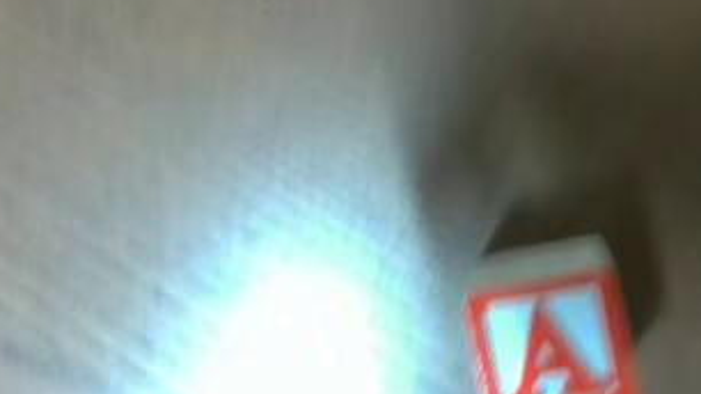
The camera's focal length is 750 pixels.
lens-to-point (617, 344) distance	5.5 inches.
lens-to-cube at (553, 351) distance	5.6 inches.
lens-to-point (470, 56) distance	6.7 inches.
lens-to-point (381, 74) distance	6.9 inches.
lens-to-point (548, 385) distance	5.7 inches.
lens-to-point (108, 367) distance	7.9 inches.
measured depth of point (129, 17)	7.4 inches.
